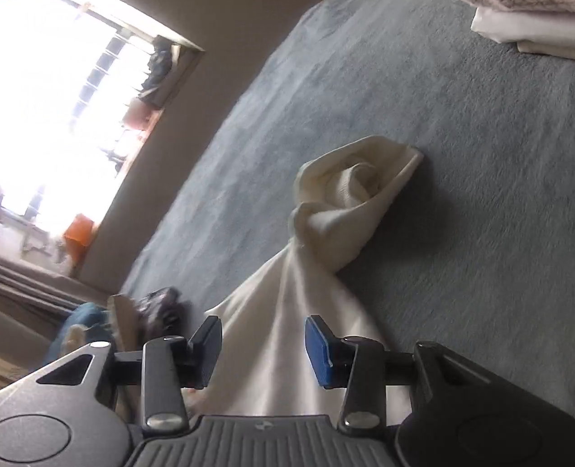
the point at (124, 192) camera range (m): 1.547
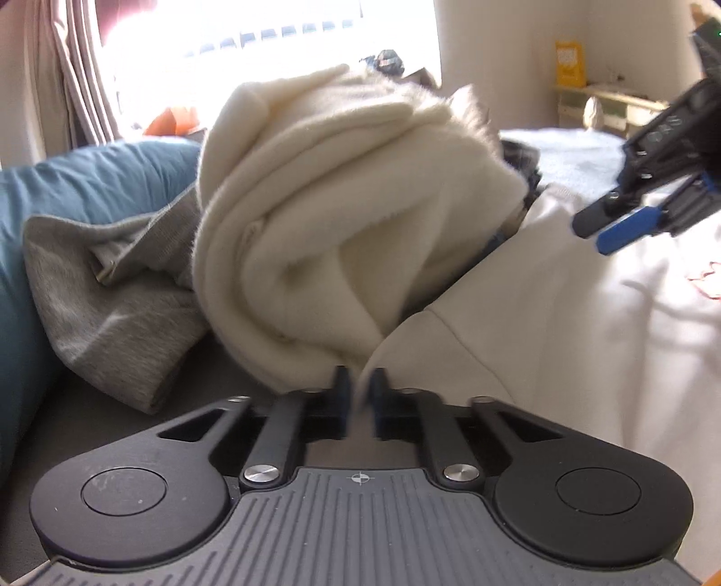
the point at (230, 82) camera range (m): 1.613
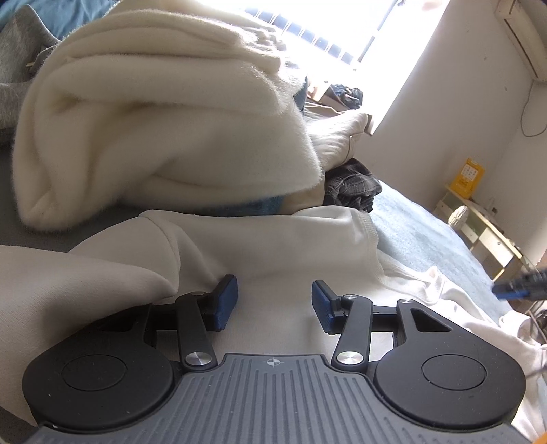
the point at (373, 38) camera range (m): 1.576
